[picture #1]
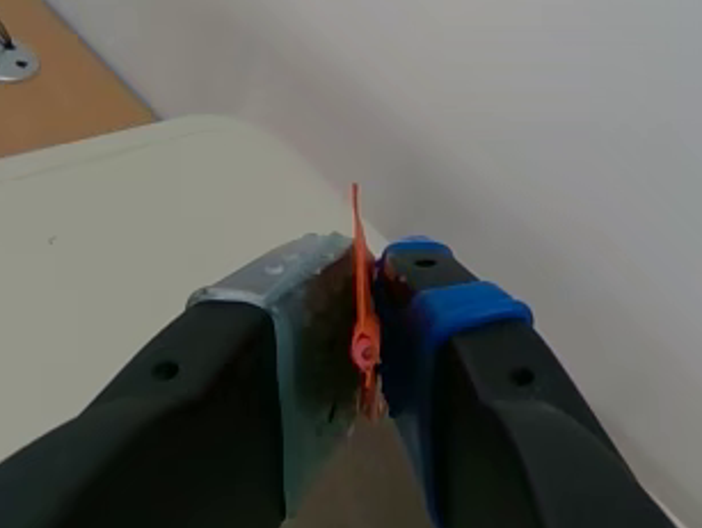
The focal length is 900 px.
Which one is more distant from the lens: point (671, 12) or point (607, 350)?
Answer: Point (607, 350).
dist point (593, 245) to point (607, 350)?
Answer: 9.0 centimeters.
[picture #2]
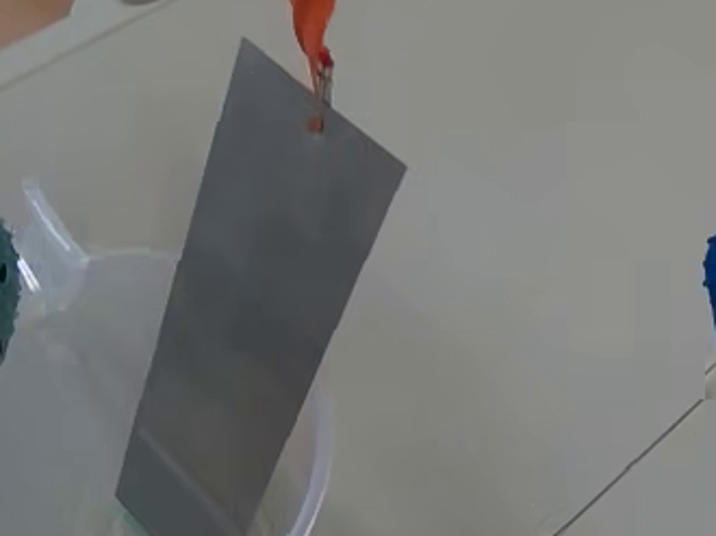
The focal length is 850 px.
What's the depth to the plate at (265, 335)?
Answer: 18.3 centimeters.
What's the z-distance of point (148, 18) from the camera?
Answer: 34.3 centimeters.
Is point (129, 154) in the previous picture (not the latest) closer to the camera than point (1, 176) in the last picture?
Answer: No.
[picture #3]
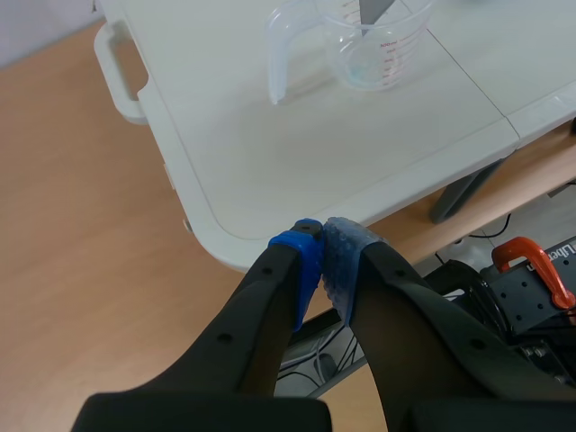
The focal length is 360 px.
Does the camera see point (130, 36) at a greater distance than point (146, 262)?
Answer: No.
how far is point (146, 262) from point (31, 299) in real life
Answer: 18.7 centimeters.
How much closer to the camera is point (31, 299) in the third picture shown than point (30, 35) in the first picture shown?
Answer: 48.5 centimeters.
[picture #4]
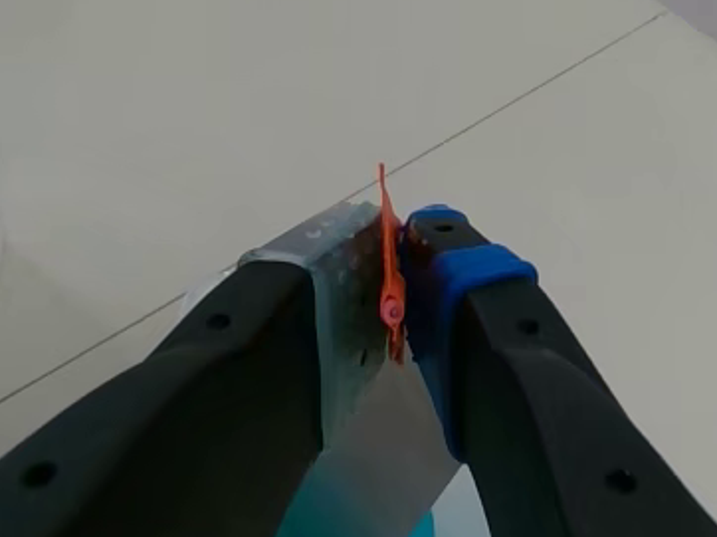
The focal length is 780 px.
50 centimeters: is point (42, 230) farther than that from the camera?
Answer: No.
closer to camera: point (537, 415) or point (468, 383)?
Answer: Point (537, 415).
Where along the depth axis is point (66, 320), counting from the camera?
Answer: 28.9 centimeters.
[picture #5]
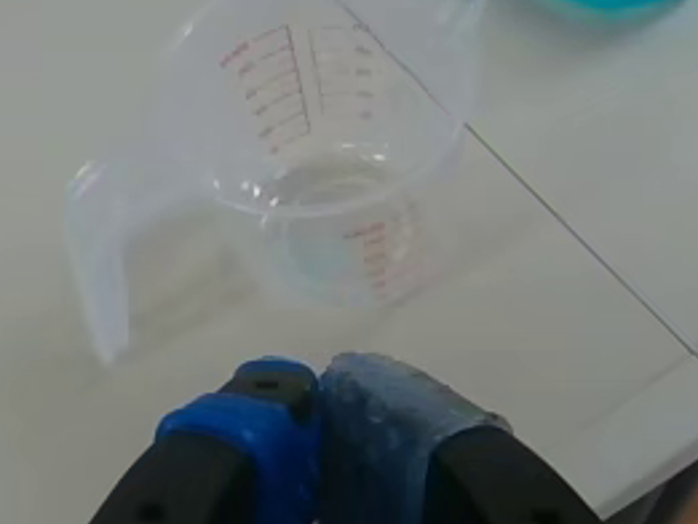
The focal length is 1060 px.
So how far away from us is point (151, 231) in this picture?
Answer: 38.9 centimeters.
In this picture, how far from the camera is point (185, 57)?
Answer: 33.3 centimeters.
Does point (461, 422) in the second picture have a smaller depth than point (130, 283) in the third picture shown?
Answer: Yes.
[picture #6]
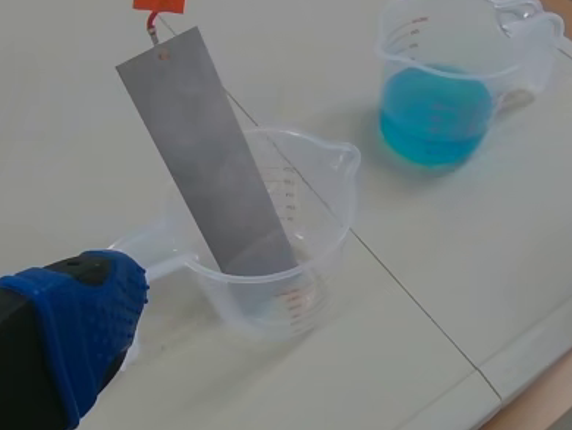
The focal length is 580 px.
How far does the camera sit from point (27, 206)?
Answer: 38.5 centimeters.
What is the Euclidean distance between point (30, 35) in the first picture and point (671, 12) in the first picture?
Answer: 71.8 centimeters.
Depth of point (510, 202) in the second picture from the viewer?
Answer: 29.8 centimeters.
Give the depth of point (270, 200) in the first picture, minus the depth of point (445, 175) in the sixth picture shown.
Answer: 23.1 centimeters.
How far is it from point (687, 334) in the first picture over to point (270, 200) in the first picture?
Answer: 32.1 centimeters.
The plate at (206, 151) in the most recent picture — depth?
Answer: 29.7 centimeters.
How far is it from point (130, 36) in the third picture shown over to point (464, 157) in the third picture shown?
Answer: 36.0 centimeters.
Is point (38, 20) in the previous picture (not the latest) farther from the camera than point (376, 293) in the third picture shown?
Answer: Yes.
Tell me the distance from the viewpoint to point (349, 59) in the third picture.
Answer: 28.8 centimeters.
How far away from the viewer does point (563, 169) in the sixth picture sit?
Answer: 39.3 centimeters.
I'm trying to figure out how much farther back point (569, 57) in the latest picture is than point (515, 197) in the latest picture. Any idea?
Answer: 8.2 centimeters.
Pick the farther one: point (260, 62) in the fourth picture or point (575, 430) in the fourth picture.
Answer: Point (260, 62) in the fourth picture.
